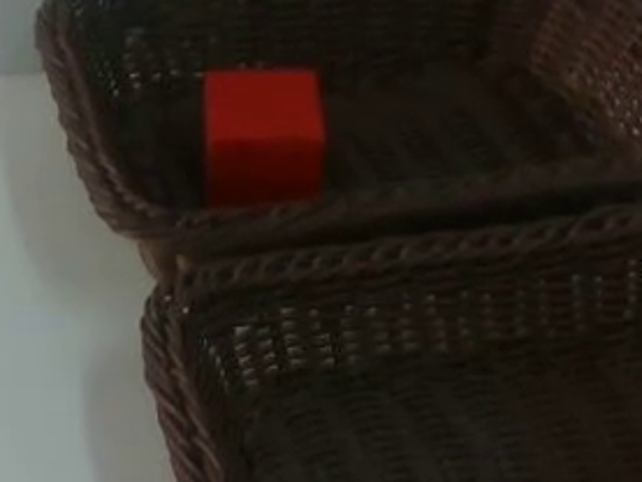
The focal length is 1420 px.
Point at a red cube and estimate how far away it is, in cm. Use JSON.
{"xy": [263, 114], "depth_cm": 61.3}
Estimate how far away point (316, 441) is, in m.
0.549
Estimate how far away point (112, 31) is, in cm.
69.3
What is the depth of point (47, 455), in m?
0.563
